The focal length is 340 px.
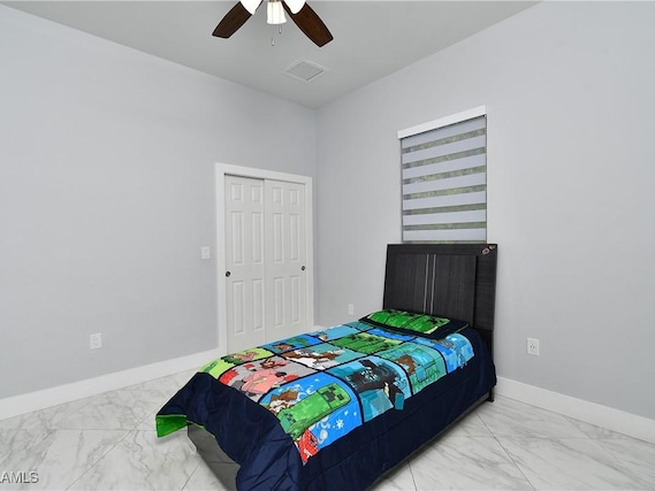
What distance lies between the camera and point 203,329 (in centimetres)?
332

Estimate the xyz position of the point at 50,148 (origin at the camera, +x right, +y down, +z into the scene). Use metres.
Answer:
(-2.08, -0.72, 2.54)

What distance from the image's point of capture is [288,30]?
265 cm

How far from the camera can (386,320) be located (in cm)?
268

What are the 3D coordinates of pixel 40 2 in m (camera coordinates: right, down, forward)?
(-1.99, -1.68, 2.34)

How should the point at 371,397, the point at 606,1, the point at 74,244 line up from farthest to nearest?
1. the point at 74,244
2. the point at 606,1
3. the point at 371,397

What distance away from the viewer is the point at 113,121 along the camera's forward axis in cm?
282

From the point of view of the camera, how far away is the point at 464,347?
2.27 m

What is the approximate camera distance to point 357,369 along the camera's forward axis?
1740 mm

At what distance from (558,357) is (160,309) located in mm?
3197

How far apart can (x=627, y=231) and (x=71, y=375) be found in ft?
13.1

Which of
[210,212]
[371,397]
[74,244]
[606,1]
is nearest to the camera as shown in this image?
[371,397]

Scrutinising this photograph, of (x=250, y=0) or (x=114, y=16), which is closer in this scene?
(x=250, y=0)

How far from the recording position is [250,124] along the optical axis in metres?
3.66

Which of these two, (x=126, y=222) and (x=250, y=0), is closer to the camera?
(x=250, y=0)

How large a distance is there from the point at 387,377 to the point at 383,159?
2367mm

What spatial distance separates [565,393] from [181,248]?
3.27 metres

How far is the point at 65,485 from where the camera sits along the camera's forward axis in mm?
1675

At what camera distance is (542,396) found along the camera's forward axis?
2397mm

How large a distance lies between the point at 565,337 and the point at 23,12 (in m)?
4.45

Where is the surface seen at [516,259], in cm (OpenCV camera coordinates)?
(142, 10, 255)

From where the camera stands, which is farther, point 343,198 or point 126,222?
point 343,198

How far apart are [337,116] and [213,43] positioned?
1.59 meters
